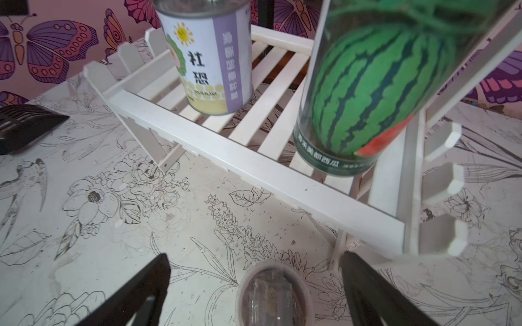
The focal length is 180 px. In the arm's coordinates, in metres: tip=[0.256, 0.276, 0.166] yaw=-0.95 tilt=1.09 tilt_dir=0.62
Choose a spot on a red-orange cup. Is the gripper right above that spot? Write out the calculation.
Red-orange cup: at (272, 293)
Where the gripper would land: (258, 282)
Offset right in the image ≈ 0.014 m
Offset up in the image ≈ -0.008 m
Image right, in the arm's axes = (cos(yaw), sin(yaw)) = (cos(-0.95), sin(-0.95)) = (0.582, -0.813)
Image up, in the arm's axes = (-sin(yaw), cos(yaw)) = (0.813, 0.582)
Move = offset right · image right + offset up · image up = 0.014 · (0.582, -0.813) + (-0.008) · (0.813, 0.582) = (0.002, -0.016) m
Target = tip + move = (0.256, 0.276) + (0.002, -0.016) = (0.258, 0.260) m
Distance to move = √(0.002² + (-0.016)²) = 0.016 m
Lined up (within 0.02 m)? 0.016 < 0.02, so yes
